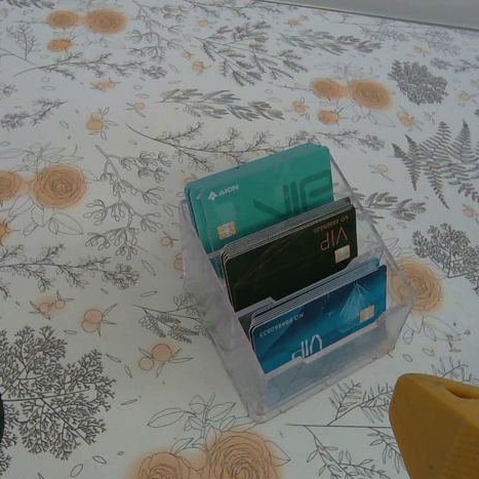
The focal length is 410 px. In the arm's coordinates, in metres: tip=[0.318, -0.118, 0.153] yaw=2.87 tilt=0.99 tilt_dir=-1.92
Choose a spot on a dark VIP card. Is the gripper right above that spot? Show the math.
Dark VIP card: at (317, 250)
Spot straight below the gripper: (167, 450)
Offset right in the picture ≈ 0.081 m
Offset up in the picture ≈ 0.097 m
Picture right, in the arm's axes = (cos(yaw), sin(yaw)) = (cos(2.87), sin(2.87)) = (-0.963, 0.268)
Picture up, in the arm's axes = (-sin(yaw), cos(yaw)) = (-0.268, -0.963)
Move = offset right * picture right + offset up * picture up = 0.081 * (-0.963, 0.268) + 0.097 * (-0.268, -0.963) = (-0.104, -0.072) m
Goal = tip + move = (0.318, -0.118) + (-0.104, -0.072) = (0.214, -0.190) m
Distance to move = sqrt((-0.104)^2 + (-0.072)^2) = 0.126 m
Lined up (within 0.02 m)? 0.126 >= 0.02, so no
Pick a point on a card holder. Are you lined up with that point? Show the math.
Card holder: at (269, 394)
Spot straight below the gripper: (167, 450)
Offset right in the picture ≈ 0.051 m
Offset up in the picture ≈ 0.023 m
Picture right, in the arm's axes = (cos(yaw), sin(yaw)) = (cos(2.87), sin(2.87)) = (-0.963, 0.268)
Picture up, in the arm's axes = (-sin(yaw), cos(yaw)) = (-0.268, -0.963)
Move = offset right * picture right + offset up * picture up = 0.051 * (-0.963, 0.268) + 0.023 * (-0.268, -0.963) = (-0.055, -0.008) m
Goal = tip + move = (0.318, -0.118) + (-0.055, -0.008) = (0.263, -0.126) m
Distance to move = sqrt((-0.055)^2 + (-0.008)^2) = 0.056 m
Lined up (within 0.02 m)? 0.056 >= 0.02, so no
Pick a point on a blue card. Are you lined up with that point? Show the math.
Blue card: at (324, 320)
Spot straight below the gripper: (167, 450)
Offset right in the picture ≈ 0.083 m
Offset up in the picture ≈ 0.060 m
Picture right, in the arm's axes = (cos(yaw), sin(yaw)) = (cos(2.87), sin(2.87)) = (-0.963, 0.268)
Picture up, in the arm's axes = (-sin(yaw), cos(yaw)) = (-0.268, -0.963)
Move = offset right * picture right + offset up * picture up = 0.083 * (-0.963, 0.268) + 0.060 * (-0.268, -0.963) = (-0.096, -0.036) m
Goal = tip + move = (0.318, -0.118) + (-0.096, -0.036) = (0.222, -0.154) m
Distance to move = sqrt((-0.096)^2 + (-0.036)^2) = 0.103 m
Lined up (within 0.02 m)? 0.103 >= 0.02, so no
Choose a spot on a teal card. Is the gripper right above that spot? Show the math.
Teal card: at (235, 202)
Spot straight below the gripper: (167, 450)
Offset right in the picture ≈ 0.033 m
Offset up in the picture ≈ 0.117 m
Picture right, in the arm's axes = (cos(yaw), sin(yaw)) = (cos(2.87), sin(2.87)) = (-0.963, 0.268)
Picture up, in the arm's axes = (-sin(yaw), cos(yaw)) = (-0.268, -0.963)
Move = offset right * picture right + offset up * picture up = 0.033 * (-0.963, 0.268) + 0.117 * (-0.268, -0.963) = (-0.063, -0.104) m
Goal = tip + move = (0.318, -0.118) + (-0.063, -0.104) = (0.255, -0.222) m
Distance to move = sqrt((-0.063)^2 + (-0.104)^2) = 0.122 m
Lined up (within 0.02 m)? 0.122 >= 0.02, so no
